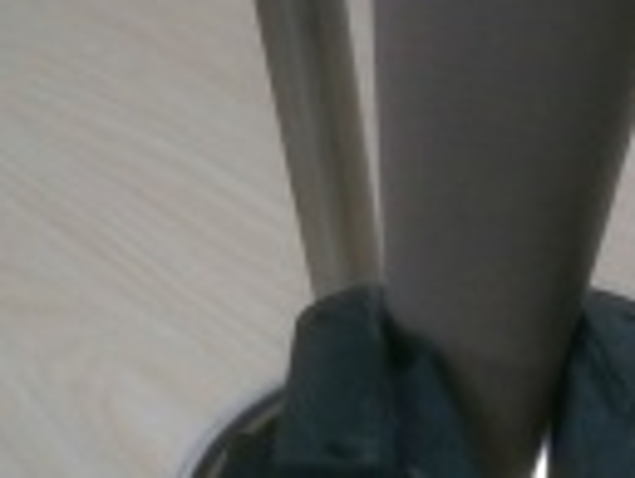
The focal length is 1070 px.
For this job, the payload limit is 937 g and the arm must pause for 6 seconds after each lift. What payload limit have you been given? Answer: 937 g
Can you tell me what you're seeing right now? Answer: A blurry close-up shows a broad grey tapered object and a thinner greyish strip beside dark gripper fingers, with a pale wood-grain surface behind and part of a curved rim at the bottom.
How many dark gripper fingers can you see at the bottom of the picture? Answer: Two
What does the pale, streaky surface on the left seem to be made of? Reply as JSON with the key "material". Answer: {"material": "wood or wood-look laminate"}
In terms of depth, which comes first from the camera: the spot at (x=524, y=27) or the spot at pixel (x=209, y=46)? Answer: The spot at (x=524, y=27)
